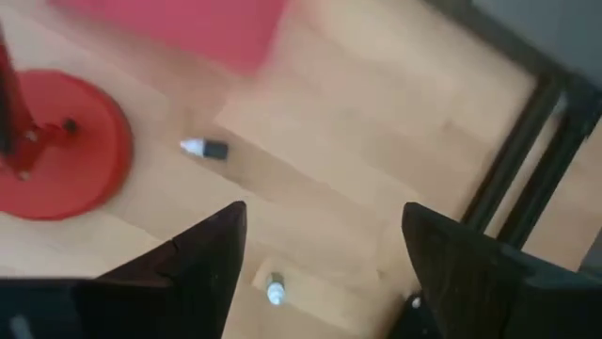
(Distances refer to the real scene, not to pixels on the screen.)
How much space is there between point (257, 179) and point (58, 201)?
0.193m

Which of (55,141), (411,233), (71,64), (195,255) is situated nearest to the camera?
(195,255)

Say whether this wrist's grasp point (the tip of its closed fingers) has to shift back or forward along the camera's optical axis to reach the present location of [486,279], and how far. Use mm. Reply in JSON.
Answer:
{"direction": "back", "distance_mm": 42}

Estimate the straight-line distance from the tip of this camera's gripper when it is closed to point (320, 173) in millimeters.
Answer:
239

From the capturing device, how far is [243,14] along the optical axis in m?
0.332

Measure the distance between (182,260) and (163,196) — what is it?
0.974 feet

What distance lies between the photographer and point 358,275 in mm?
356

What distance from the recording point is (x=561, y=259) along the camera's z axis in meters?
0.373

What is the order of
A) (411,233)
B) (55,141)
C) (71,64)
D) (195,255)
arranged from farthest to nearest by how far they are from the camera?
(71,64) > (55,141) > (411,233) > (195,255)

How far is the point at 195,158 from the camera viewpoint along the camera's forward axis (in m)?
0.334

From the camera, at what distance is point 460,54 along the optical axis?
1.171 feet

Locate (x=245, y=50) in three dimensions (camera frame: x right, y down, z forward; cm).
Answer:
(-6.0, -13.1, 33.4)

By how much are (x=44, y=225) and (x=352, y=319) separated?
0.355 m

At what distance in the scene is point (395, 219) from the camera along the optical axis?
0.357 m

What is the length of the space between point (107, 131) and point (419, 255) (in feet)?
1.019

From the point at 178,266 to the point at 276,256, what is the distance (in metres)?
0.297

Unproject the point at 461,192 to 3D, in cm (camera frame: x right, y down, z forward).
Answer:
(19.4, 2.7, 36.3)

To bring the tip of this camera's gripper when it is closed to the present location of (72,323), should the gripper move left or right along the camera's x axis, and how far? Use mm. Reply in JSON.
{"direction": "left", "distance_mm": 37}

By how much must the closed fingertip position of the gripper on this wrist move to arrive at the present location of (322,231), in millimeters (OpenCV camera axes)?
(16, 51, 241)

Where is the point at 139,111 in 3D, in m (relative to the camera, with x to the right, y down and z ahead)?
(-0.171, -0.063, 0.326)

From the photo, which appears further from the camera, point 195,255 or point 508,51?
point 508,51

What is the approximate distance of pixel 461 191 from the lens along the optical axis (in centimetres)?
36.3

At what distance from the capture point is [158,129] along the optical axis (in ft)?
1.078

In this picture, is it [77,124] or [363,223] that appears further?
[363,223]

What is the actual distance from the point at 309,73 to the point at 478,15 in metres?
0.205

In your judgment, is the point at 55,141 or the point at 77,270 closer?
the point at 55,141

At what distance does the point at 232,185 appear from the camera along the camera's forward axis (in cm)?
33.9
